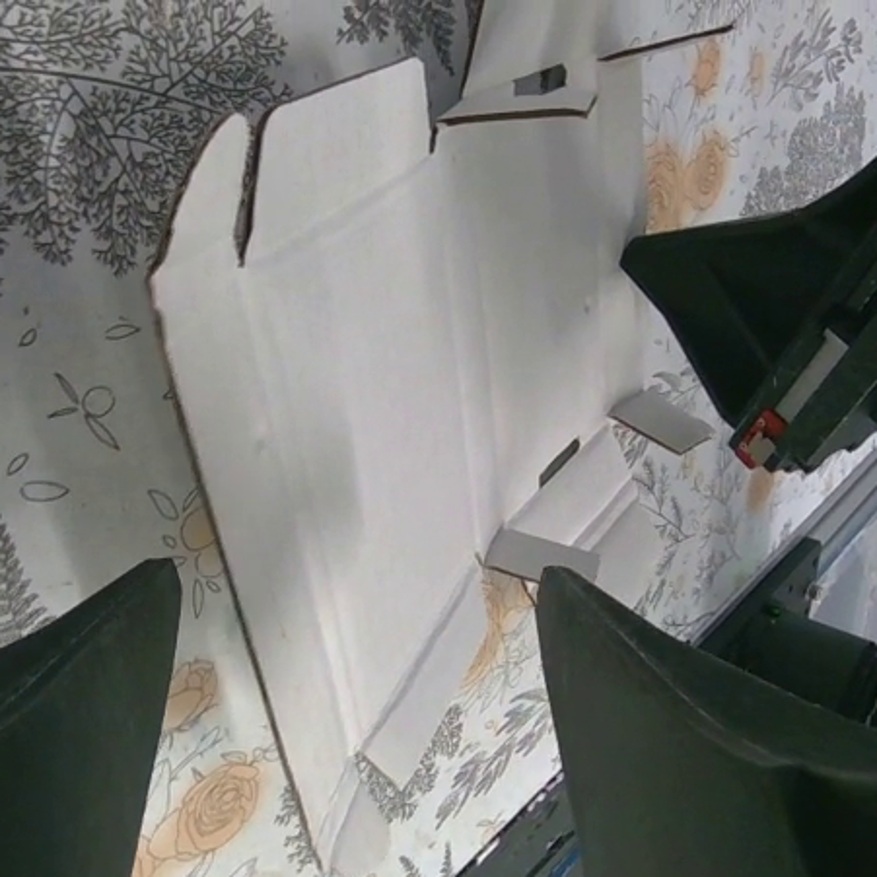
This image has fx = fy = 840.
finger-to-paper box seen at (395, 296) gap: 3.8 in
